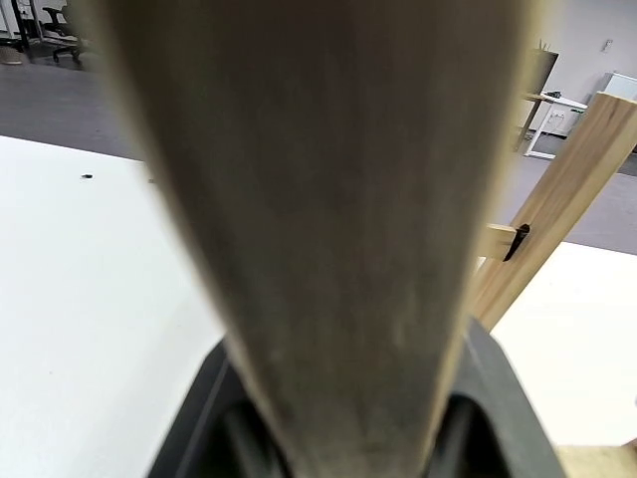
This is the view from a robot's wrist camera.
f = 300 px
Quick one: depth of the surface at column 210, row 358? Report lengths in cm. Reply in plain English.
The estimated depth of the surface at column 210, row 358 from the camera is 6.6 cm.
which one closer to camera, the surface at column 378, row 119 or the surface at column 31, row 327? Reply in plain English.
Of the surface at column 378, row 119 and the surface at column 31, row 327, the shallower in depth is the surface at column 378, row 119.
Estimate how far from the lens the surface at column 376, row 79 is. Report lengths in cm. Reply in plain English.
The distance between the lens and the surface at column 376, row 79 is 3.6 cm.
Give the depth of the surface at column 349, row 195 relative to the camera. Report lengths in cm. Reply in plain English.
The surface at column 349, row 195 appears at a camera distance of 4.1 cm.
